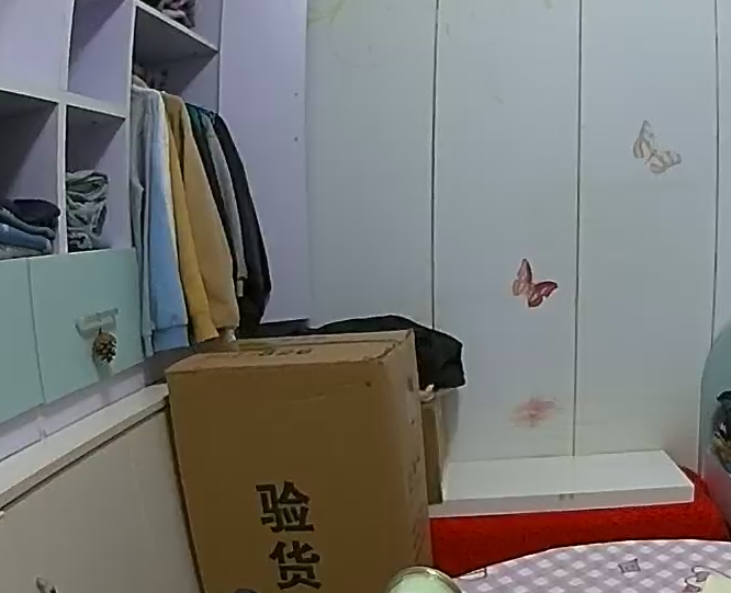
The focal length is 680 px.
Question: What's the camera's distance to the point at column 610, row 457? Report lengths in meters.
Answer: 1.77 m

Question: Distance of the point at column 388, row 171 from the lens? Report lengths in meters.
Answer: 1.85 m

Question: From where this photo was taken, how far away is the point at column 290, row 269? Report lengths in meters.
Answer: 1.85 m

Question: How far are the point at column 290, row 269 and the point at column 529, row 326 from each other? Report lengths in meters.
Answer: 0.68 m

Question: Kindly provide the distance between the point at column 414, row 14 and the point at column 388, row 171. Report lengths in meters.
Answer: 0.46 m

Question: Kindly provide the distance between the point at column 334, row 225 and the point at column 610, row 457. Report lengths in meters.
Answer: 1.02 m

